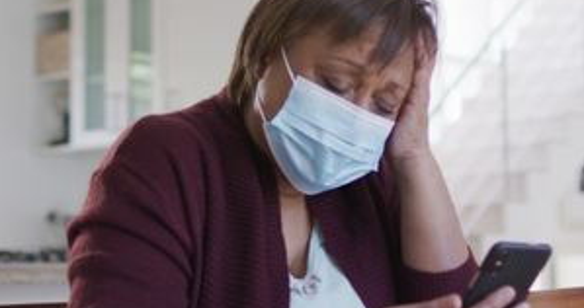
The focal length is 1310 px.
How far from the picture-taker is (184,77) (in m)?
5.48

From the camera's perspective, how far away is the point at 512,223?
23.6 feet

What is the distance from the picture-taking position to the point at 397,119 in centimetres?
169

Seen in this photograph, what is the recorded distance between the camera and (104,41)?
575 cm

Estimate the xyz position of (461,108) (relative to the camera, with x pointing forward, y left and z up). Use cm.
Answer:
(809, -105, 28)

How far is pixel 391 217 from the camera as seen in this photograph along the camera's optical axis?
172cm

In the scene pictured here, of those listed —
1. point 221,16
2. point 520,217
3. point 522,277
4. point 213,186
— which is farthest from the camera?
point 520,217

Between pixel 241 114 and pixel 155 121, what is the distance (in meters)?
0.18

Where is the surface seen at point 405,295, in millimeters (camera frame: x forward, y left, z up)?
(1687, -147, -183)

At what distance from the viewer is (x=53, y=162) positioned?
606cm

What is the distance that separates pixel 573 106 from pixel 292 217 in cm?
641

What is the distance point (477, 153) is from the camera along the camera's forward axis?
7.46 meters

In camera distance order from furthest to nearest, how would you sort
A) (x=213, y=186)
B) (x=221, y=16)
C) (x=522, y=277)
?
(x=221, y=16)
(x=213, y=186)
(x=522, y=277)

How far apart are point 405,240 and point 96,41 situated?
428cm

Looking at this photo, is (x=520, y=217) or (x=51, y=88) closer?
(x=51, y=88)

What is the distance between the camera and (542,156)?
746 centimetres

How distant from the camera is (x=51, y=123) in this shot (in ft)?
19.8

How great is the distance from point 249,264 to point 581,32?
6984 millimetres

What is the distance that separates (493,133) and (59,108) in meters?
2.69

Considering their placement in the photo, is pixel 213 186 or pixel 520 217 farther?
pixel 520 217

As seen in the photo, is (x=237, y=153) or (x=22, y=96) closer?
(x=237, y=153)

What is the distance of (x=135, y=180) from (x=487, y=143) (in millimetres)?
6285

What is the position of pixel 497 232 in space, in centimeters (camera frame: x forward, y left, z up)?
(725, -114, -44)
